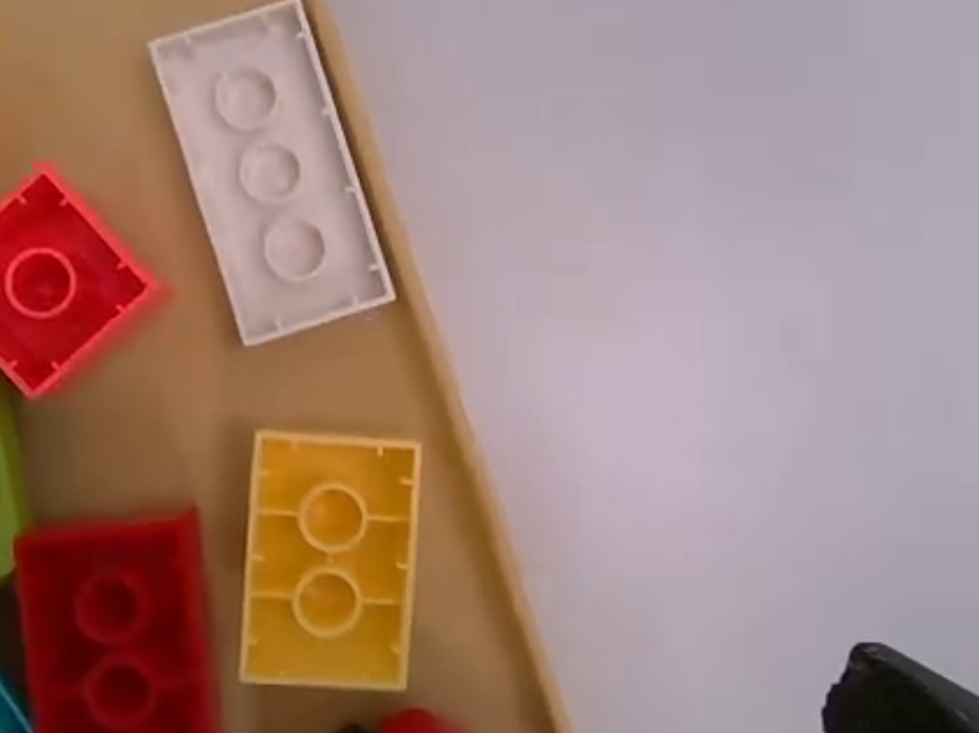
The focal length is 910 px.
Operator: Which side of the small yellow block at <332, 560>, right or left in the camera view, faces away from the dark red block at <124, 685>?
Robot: right
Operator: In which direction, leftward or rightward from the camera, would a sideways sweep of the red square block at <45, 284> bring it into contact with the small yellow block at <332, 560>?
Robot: rightward
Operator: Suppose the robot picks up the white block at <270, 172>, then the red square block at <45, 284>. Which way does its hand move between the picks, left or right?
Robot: left
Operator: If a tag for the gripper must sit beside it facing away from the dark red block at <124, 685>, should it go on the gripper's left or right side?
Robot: right
